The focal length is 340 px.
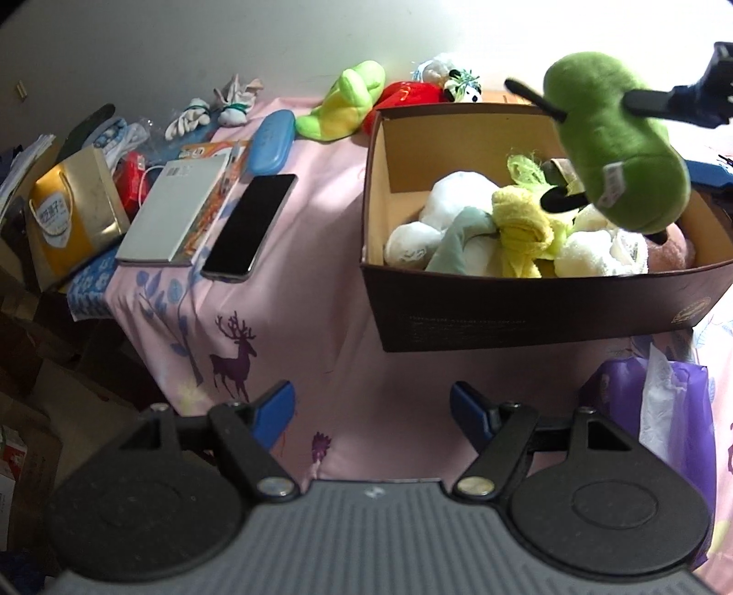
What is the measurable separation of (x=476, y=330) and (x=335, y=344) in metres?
0.14

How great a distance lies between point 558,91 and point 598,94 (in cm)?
2.4

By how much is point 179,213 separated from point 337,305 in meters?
0.32

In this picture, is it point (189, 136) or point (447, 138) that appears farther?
point (189, 136)

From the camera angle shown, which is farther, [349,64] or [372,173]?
[349,64]

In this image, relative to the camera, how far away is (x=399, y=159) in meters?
0.35

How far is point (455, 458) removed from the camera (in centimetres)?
22.3

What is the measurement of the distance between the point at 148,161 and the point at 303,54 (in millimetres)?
376

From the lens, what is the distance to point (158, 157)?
0.54m

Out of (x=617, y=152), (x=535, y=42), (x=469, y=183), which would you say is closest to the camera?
(x=617, y=152)

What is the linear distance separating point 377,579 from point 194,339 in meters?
0.40

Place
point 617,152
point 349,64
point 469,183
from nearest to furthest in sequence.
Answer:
point 617,152 < point 469,183 < point 349,64

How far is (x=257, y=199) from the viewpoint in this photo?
0.42m

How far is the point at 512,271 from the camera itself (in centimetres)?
25.5

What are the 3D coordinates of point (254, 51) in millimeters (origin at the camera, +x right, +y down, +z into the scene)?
(-252, -515, 520)

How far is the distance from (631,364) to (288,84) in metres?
0.73

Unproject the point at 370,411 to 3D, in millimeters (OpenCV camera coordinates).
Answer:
(-6, 83, 254)

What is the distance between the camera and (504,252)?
26.0 cm

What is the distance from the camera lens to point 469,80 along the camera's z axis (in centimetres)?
45.4

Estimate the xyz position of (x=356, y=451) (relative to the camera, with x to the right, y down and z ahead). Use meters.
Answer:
(-0.016, 0.109, 0.237)

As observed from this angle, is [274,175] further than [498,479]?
Yes

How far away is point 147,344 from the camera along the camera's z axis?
0.40m

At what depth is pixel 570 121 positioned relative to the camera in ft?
0.46
